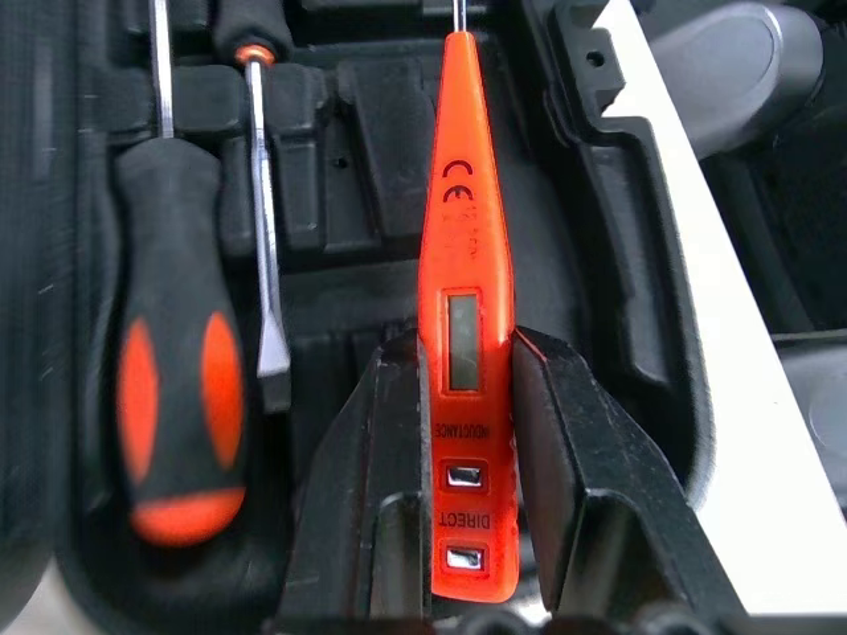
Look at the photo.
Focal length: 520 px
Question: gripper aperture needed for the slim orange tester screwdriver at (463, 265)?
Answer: 1.7 centimetres.

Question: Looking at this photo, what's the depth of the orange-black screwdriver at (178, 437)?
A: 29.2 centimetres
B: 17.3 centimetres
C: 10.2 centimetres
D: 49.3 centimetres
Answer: C

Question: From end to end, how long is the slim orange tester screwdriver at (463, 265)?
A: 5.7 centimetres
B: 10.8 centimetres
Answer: B

